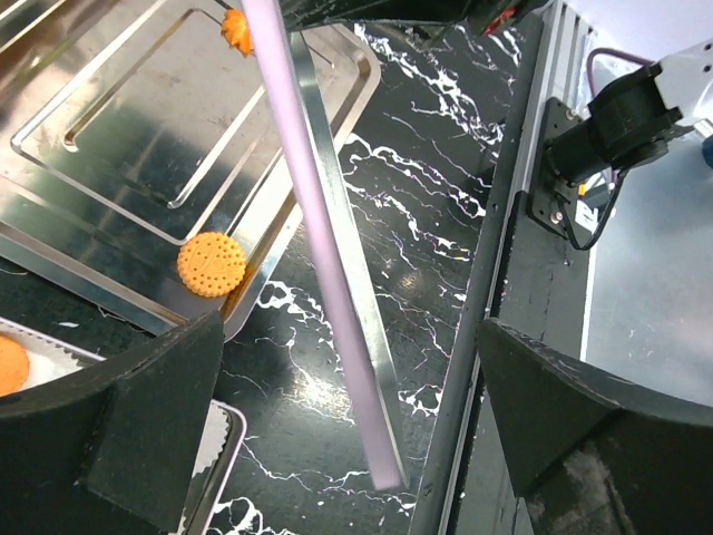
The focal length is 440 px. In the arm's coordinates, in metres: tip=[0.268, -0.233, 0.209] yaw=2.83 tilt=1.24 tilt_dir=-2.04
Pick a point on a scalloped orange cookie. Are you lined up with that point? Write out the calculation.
Scalloped orange cookie: pixel (212, 261)
Where the gripper would land if lowered vertically: (352, 327)
Error right in the image ≈ -0.031 m
Error up in the image ≈ 0.080 m
Image right, in the arm's axes = (cos(yaw), sin(yaw)) = (cos(2.83), sin(2.83)) = (-0.952, 0.307)
Image up, in the arm's axes = (-sin(yaw), cos(yaw)) = (-0.307, -0.952)
Move = error right × image right + error up × image up = -0.031 × (-0.952, 0.307) + 0.080 × (-0.307, -0.952) = (0.005, -0.086) m
Target = tip + move = (0.268, -0.233) + (0.005, -0.086) = (0.273, -0.319) m
Distance to move = √(0.005² + (-0.086)²) = 0.086 m
Lined up (within 0.02 m)? 0.086 ≥ 0.02, so no
